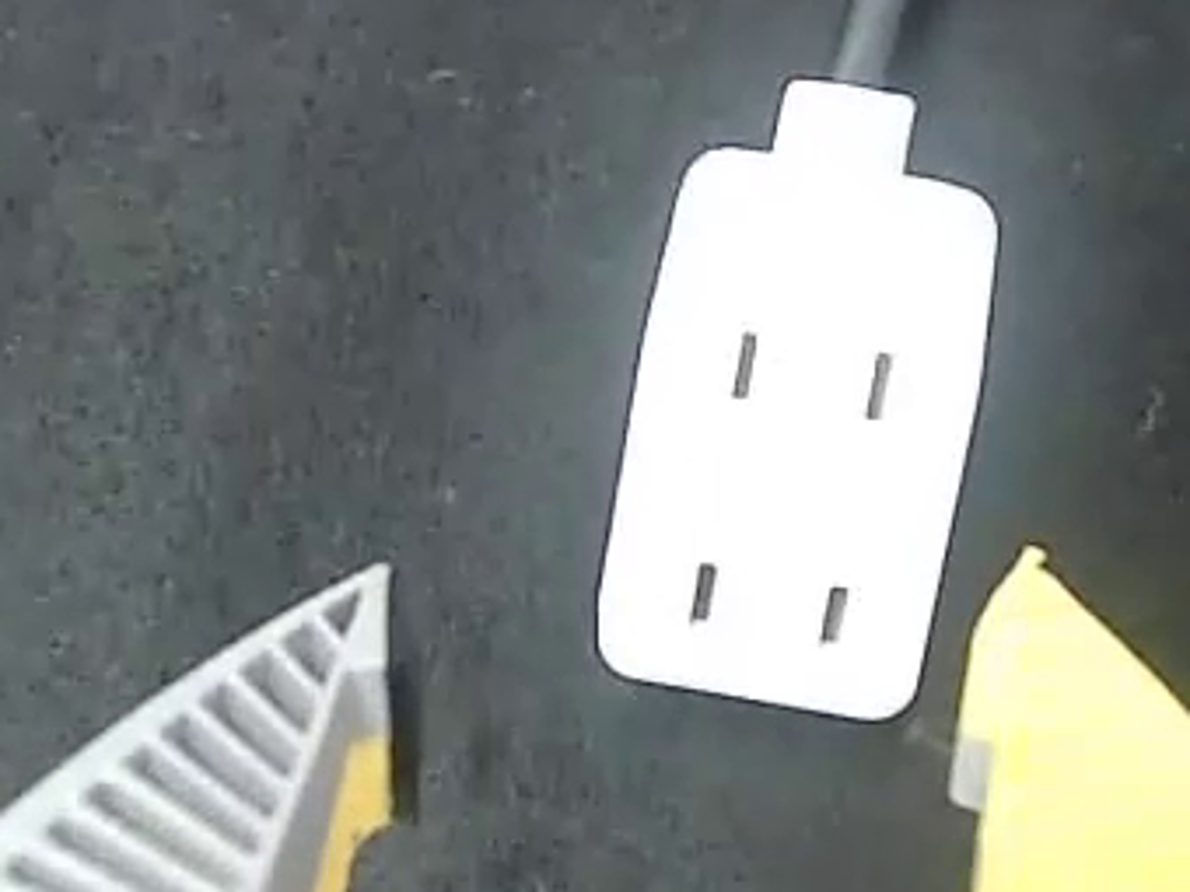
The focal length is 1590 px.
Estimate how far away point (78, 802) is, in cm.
9.8
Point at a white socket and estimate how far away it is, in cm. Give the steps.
Position in the image: (806, 411)
Edge pixels: (752, 698), (860, 88)
Apparent size = sqrt((860 - 752)^2 + (698 - 88)^2) = 619 px
Real size: about 5.6 cm
Depth = focal length * real size / apparent size = 1590 * 5.6 / 619 = 14.4 cm
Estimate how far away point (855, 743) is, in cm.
16.3
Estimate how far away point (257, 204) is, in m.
0.157
